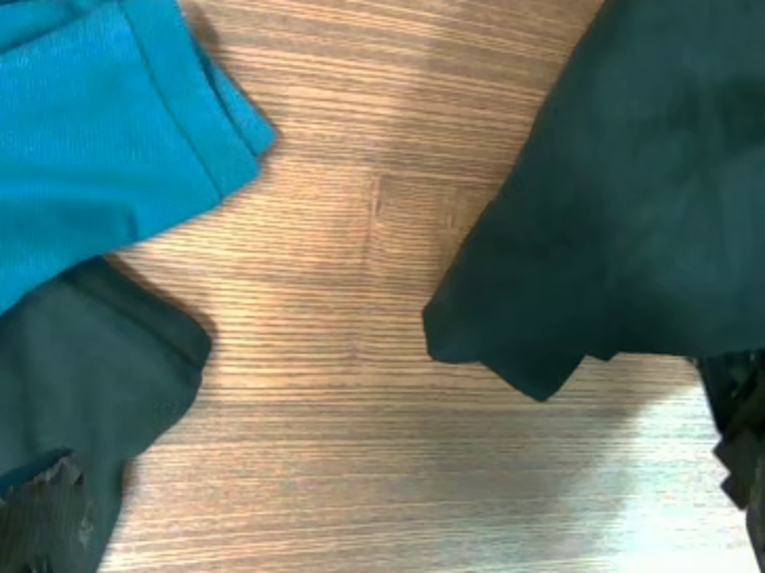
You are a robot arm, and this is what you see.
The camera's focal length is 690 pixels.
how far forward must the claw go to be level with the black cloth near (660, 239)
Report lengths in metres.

0.157 m.

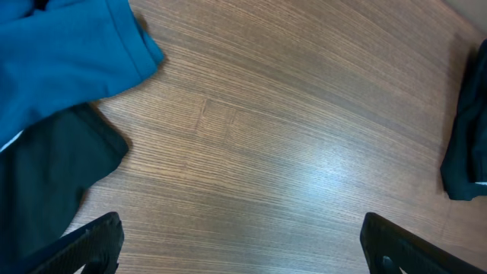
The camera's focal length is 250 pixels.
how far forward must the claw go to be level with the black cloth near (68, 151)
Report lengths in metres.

0.121 m.

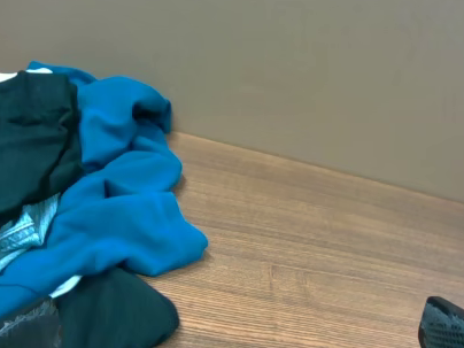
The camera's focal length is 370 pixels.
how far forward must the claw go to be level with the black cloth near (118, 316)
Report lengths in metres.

0.127 m.

